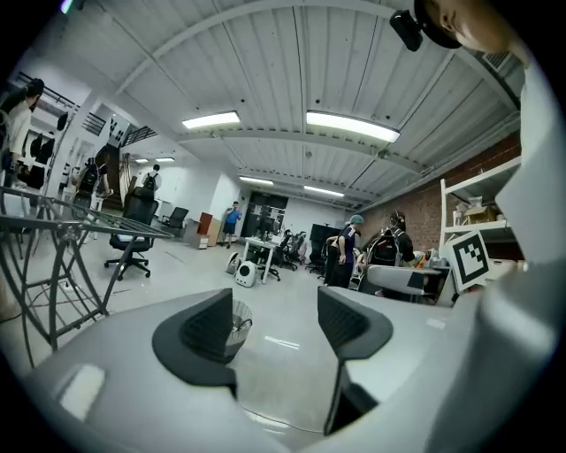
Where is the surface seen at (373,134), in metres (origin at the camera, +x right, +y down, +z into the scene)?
(1.217, -1.147, 1.299)

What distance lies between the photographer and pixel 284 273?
3.278 m

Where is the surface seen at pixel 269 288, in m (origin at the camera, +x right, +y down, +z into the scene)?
(-0.161, 1.155, 2.213)

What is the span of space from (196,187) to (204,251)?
88.00 inches

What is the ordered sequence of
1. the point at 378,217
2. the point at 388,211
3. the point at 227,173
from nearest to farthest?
the point at 388,211, the point at 378,217, the point at 227,173

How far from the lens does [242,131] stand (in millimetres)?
2409

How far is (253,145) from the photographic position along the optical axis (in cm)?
298.6

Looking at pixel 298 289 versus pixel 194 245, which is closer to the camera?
pixel 298 289

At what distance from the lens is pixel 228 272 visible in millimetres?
2412

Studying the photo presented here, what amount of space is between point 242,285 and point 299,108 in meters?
2.968

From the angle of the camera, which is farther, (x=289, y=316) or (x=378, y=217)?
(x=378, y=217)

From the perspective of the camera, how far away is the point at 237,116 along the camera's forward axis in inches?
62.11

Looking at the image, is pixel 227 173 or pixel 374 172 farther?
pixel 227 173

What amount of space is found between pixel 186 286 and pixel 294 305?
1.571 meters

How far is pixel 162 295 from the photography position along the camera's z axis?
1096mm

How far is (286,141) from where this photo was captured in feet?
7.455

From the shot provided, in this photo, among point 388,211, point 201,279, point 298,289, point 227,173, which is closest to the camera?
point 201,279

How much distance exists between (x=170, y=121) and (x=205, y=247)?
3.455 metres

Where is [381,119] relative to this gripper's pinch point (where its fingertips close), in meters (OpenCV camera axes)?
(1.452, -1.538, 1.201)

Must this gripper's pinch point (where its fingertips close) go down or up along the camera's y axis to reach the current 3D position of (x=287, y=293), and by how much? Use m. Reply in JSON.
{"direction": "down", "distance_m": 1.179}

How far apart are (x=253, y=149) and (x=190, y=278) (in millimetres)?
3179

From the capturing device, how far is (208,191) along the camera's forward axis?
3.889 meters

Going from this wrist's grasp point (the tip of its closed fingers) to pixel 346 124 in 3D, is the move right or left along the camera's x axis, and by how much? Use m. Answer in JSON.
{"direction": "right", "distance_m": 0.831}

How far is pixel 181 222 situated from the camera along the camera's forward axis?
11.119 feet

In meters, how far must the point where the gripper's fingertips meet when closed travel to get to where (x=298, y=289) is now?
2.680

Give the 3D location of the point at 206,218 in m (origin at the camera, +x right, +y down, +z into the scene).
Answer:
(-2.169, -0.167, 3.743)

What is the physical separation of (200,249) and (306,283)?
287.7 centimetres
